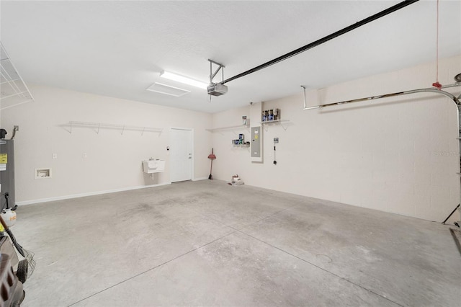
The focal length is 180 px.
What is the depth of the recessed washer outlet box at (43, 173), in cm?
426.2
